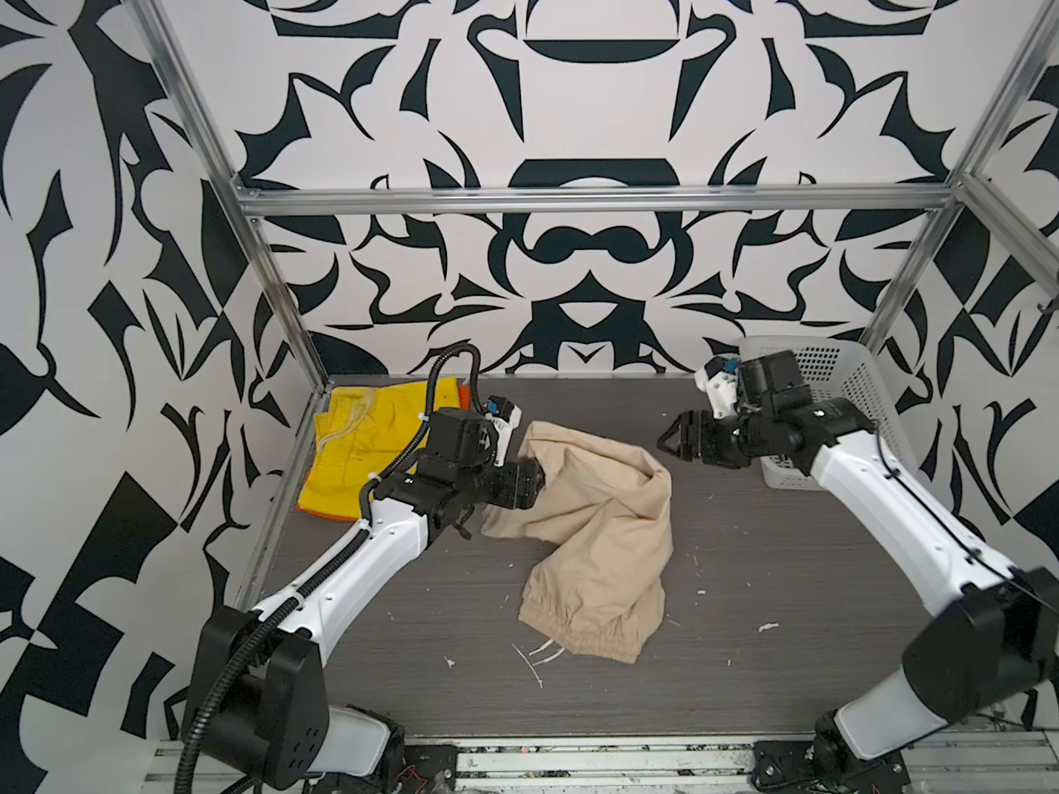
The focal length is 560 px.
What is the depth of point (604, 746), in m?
0.79
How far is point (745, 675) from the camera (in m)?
0.85
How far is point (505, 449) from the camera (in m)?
0.77
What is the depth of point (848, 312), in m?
1.16
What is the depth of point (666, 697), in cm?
82.7
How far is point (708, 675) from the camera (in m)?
0.85
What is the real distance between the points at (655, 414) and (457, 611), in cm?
55.8
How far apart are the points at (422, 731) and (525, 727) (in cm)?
14.5
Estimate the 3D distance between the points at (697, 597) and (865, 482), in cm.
45.4
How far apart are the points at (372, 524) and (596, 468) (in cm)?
33.4
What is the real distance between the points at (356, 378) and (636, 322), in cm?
62.8
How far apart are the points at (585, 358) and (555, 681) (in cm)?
68.7
